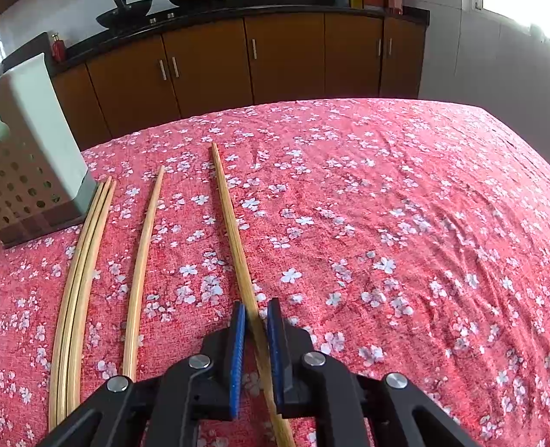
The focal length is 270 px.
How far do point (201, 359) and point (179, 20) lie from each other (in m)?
1.310

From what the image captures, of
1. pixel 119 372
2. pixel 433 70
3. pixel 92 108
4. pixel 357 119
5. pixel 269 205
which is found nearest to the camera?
pixel 119 372

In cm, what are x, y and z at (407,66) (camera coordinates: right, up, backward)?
(86.1, 101.8, -134.5)

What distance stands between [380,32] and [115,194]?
162.1cm

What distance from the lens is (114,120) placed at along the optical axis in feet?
3.557

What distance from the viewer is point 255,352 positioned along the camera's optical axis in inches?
4.42

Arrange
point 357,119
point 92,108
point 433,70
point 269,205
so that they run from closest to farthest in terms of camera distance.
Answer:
point 269,205 < point 357,119 < point 92,108 < point 433,70

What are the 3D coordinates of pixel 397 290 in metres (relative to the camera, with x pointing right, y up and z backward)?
(0.068, -0.036, -0.132)

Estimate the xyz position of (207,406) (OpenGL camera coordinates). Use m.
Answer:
(-0.018, -0.051, -0.060)

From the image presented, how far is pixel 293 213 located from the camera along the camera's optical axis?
180mm

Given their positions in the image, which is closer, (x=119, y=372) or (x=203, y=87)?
(x=119, y=372)

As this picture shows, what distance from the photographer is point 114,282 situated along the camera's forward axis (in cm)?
14.2

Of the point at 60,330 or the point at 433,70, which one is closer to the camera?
the point at 60,330

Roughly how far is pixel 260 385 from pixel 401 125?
30.6 centimetres

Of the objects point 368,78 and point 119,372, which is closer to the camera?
point 119,372

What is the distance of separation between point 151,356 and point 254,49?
4.406ft

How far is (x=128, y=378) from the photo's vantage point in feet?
0.204

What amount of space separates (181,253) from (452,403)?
0.574ft

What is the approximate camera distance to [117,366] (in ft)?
0.345

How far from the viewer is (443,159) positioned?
231mm

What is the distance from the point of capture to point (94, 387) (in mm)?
95

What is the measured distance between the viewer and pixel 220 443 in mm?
83

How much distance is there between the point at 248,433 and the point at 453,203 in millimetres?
211
